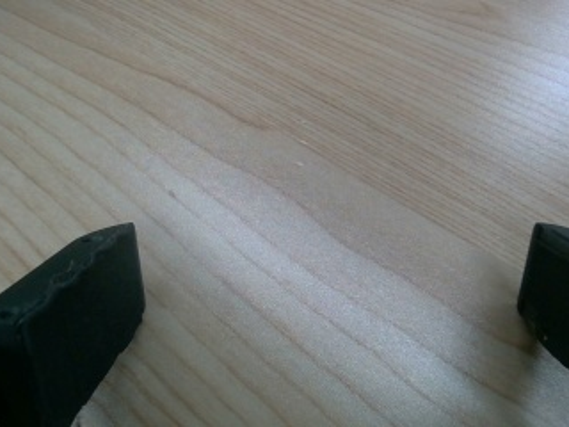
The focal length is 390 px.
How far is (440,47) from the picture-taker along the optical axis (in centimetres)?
14.1

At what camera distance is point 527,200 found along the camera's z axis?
4.39 inches

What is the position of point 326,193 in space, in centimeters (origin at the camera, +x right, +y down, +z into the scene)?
(1.3, -0.6, 11.5)

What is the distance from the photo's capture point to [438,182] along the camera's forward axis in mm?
115

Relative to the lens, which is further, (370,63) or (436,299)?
(370,63)

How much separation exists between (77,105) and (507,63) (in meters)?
0.15

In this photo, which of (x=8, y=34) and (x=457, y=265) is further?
(x=8, y=34)

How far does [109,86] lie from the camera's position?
0.14m

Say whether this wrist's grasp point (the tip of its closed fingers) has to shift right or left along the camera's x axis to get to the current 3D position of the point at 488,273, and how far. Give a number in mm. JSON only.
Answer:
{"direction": "right", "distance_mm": 42}

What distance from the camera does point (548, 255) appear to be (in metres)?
0.08

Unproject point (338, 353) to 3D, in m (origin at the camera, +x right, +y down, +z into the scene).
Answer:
(0.013, 0.034, 0.095)

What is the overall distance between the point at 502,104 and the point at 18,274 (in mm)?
157

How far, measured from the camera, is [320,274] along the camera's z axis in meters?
0.10

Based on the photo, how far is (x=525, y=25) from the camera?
0.14 metres

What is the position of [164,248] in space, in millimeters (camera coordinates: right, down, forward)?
(-33, 10, 109)

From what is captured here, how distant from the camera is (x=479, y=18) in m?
0.15

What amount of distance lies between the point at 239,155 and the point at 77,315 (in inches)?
2.83

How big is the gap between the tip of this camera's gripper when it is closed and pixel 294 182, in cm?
1.9

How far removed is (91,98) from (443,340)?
0.13 metres

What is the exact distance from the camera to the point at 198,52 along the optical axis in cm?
14.4

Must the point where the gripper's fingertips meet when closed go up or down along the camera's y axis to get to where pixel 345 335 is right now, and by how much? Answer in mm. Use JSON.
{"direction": "down", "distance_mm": 24}

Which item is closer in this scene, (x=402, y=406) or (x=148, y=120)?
(x=402, y=406)

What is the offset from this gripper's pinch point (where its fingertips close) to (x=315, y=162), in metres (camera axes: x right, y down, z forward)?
(-0.003, -0.022, 0.008)

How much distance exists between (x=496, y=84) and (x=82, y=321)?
142 millimetres

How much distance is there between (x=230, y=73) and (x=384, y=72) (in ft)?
0.18
